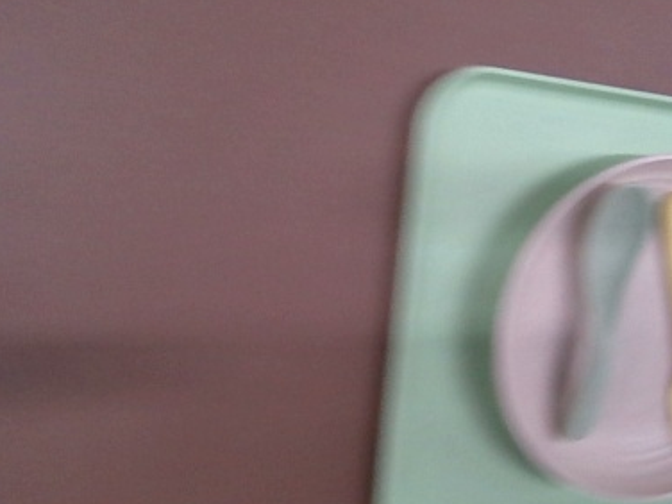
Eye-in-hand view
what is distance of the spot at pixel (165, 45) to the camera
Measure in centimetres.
Close to 33.4 cm.

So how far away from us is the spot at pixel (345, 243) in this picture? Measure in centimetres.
That's 35.5 cm.

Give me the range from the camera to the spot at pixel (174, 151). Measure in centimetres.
Estimated at 34.0 cm.

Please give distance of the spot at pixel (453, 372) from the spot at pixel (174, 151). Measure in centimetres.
About 17.9 cm apart.

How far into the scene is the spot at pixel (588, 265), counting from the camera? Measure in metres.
Maybe 0.355 m.

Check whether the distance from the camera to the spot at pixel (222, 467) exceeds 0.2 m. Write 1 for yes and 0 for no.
1

